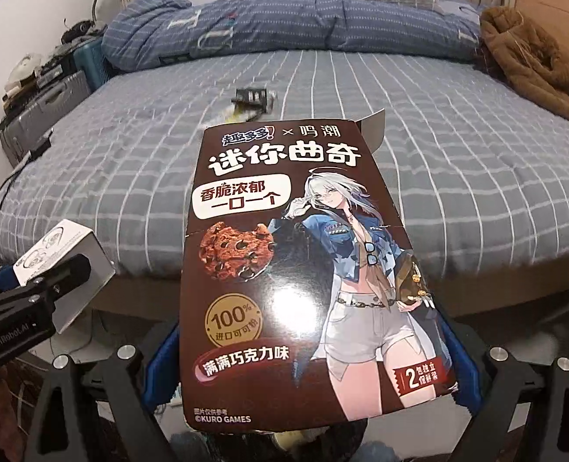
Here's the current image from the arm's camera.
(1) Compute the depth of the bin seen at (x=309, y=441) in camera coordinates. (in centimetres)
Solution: 44.3 centimetres
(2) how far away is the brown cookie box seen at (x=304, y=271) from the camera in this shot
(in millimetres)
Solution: 91 millimetres
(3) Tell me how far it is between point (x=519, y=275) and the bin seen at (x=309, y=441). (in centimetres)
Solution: 52.2 centimetres
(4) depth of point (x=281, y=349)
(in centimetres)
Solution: 7.6 centimetres
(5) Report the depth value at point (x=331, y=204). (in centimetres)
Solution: 10.8 centimetres
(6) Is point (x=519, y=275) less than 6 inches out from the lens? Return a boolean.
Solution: false
